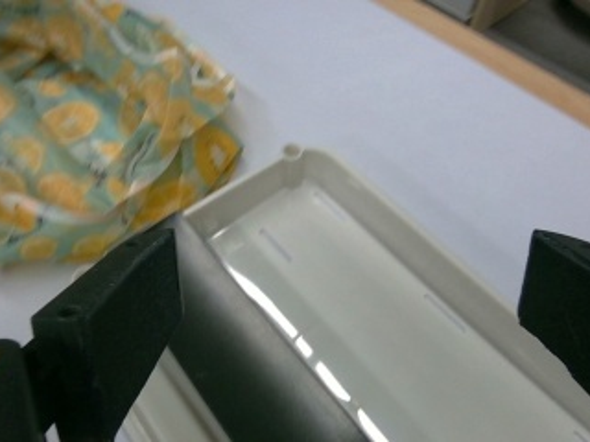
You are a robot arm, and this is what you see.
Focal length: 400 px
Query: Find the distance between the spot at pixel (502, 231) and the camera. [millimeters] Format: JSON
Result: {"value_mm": 309}
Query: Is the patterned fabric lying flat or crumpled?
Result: The fabric is crumpled.
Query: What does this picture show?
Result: A blurry close-up shows a pale, shallow plastic container with a dark grey section beside it, next to a patterned cloth on a white surface, with black gripper fingers at the edges.
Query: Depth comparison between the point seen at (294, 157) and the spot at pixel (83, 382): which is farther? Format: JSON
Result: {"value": "point seen at (294, 157)"}
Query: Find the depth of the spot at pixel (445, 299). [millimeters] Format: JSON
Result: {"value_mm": 273}
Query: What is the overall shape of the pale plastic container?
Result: A long rectangle
